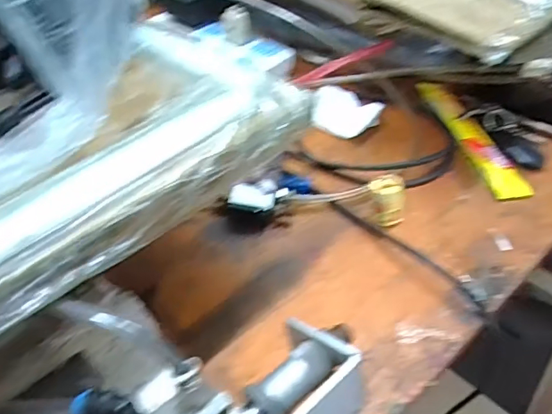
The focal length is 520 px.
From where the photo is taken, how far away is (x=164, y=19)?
66.0 cm

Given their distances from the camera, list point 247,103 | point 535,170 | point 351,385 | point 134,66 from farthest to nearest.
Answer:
point 535,170
point 134,66
point 247,103
point 351,385

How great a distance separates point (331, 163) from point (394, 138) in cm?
8.3

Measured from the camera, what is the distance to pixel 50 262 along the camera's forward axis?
0.782 feet

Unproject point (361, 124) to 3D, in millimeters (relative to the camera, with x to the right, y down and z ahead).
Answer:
(91, -88, 552)

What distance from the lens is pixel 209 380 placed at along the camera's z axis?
1.123 feet

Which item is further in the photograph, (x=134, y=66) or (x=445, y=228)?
(x=445, y=228)

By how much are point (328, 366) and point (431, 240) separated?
0.677ft

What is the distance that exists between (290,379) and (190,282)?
0.154m

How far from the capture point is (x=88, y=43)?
0.291 meters

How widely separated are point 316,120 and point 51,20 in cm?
33.8

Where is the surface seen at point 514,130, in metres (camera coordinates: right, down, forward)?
(0.260, -0.084, 0.572)

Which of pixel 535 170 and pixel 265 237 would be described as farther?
pixel 535 170

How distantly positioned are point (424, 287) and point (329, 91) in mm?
262

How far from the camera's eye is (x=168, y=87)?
0.348 meters

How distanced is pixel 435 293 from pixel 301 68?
0.385 m

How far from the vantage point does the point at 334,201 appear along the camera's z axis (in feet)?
1.565

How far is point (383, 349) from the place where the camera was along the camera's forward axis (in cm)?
37.0

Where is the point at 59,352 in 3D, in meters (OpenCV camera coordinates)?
(-0.127, 0.085, 0.297)

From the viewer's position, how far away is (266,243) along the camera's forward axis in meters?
0.438

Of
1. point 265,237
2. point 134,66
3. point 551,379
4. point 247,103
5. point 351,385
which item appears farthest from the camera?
point 551,379

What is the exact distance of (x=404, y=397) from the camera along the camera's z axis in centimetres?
34.1
